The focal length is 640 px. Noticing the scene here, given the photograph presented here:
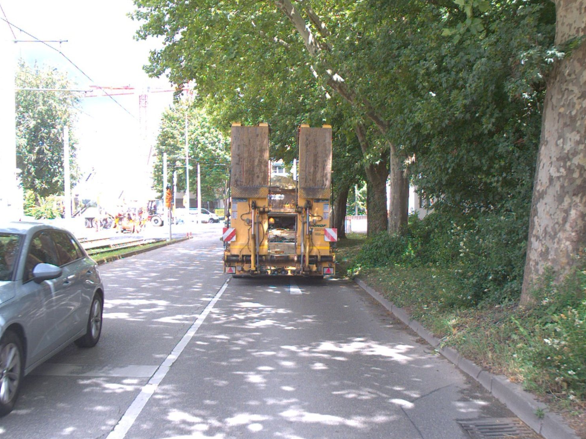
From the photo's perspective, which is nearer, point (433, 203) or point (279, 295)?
point (433, 203)

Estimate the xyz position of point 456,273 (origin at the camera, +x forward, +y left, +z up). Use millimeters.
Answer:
(8490, -2173, -689)

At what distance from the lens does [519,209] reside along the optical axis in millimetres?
8137

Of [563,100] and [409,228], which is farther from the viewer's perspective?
[409,228]

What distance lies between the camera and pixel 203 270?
1811 centimetres

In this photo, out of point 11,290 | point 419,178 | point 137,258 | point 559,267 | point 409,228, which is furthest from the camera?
point 137,258

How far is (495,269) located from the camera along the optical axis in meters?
8.25

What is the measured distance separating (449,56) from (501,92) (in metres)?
0.91

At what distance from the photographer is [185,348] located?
24.4ft

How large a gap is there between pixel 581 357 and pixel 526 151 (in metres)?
3.98

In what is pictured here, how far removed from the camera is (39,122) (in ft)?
243

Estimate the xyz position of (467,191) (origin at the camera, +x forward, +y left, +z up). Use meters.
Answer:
(9.98, -2.73, 0.42)

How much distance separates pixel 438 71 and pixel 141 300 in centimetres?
639

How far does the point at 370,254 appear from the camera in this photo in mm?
17006

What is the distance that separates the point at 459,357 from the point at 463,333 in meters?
0.39

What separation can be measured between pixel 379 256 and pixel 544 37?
34.3 feet

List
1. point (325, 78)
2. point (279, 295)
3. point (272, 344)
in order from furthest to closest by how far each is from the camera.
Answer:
1. point (325, 78)
2. point (279, 295)
3. point (272, 344)

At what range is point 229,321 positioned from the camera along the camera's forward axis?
9402 mm

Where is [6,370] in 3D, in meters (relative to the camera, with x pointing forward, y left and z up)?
(4.97, 2.22, -1.12)

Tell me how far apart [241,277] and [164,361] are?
888cm

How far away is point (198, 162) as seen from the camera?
257 ft

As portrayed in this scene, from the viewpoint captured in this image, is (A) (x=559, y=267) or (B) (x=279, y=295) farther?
(B) (x=279, y=295)

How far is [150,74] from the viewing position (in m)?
25.3
